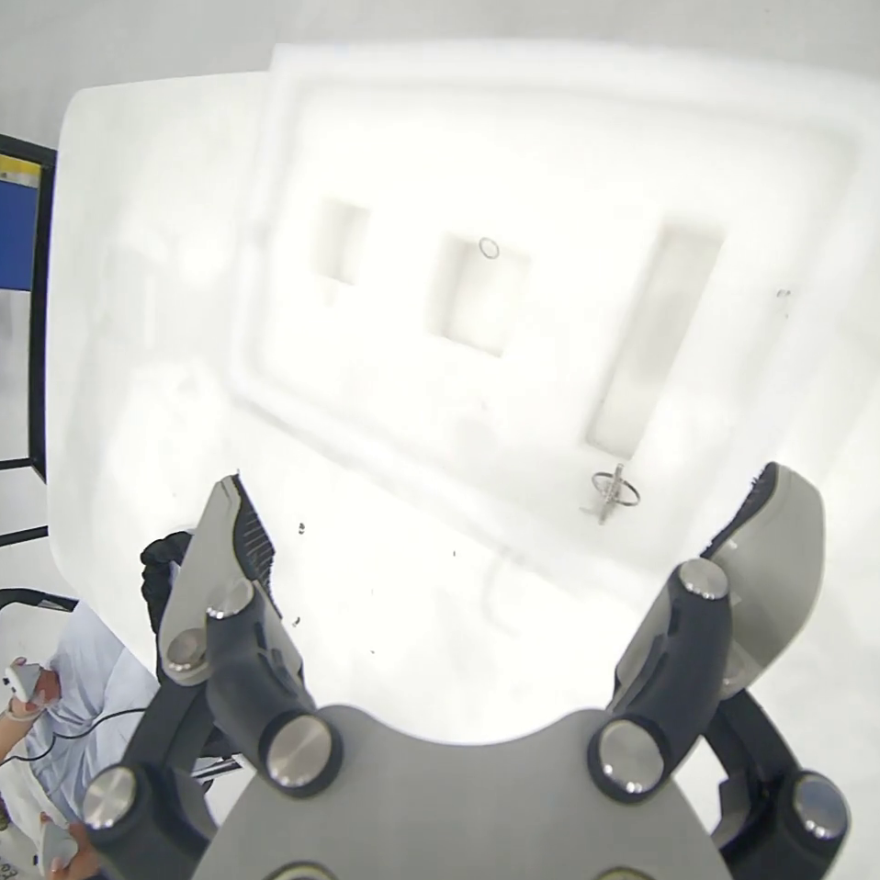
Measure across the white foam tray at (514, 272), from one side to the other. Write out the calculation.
Actual span ≈ 23.9 cm
Opposite edges: (518, 558), (608, 47)
Span in pixels = sqrt((608 - 518)^2 + (558 - 47)^2) = 519 px
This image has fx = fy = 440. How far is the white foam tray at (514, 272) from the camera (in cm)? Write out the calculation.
Distance = focal length * actual span / span in pixels = 440 * 23.9 / 519 = 20.3 cm
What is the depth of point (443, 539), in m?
0.27
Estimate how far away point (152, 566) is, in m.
0.41
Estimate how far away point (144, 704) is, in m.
0.64
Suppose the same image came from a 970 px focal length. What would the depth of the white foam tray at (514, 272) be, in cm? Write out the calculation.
Distance = focal length * actual span / span in pixels = 970 * 23.9 / 519 = 44.7 cm
